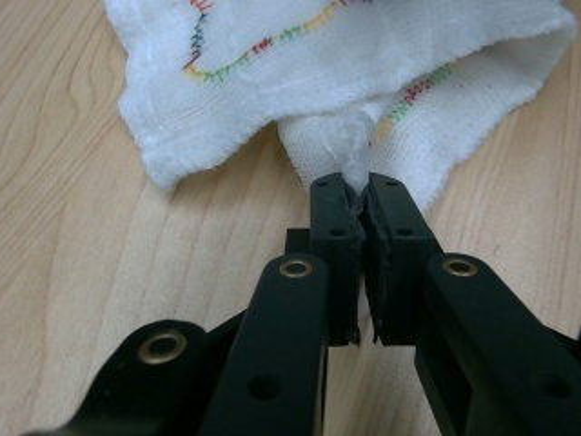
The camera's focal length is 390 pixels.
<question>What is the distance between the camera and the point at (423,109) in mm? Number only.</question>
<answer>115</answer>
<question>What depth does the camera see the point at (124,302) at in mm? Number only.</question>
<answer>114</answer>
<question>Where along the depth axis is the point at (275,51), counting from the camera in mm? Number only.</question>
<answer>118</answer>
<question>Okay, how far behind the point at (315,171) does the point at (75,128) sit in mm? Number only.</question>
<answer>32</answer>
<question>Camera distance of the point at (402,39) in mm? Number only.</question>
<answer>110</answer>
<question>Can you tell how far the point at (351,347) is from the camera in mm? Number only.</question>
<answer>103</answer>
